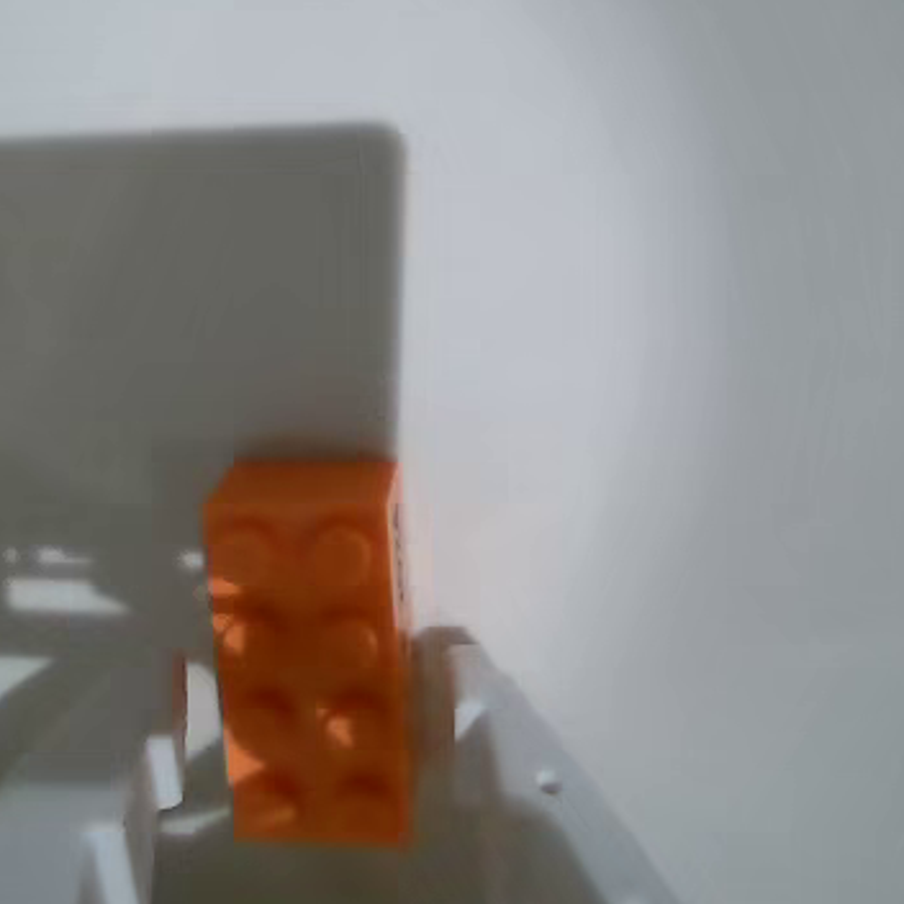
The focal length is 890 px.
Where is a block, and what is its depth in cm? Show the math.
Pixel: (304, 543)
Edges: (216, 662), (406, 646)
Span in pixels = √((406 − 216)² + (662 − 646)²) = 191 px
True span ≈ 1.9 cm
Distance = focal length × true span ÷ span in pixels = 890 × 1.9 ÷ 191 = 8.9 cm
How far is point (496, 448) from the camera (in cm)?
10.0
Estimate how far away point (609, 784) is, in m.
0.09
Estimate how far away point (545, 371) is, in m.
0.10
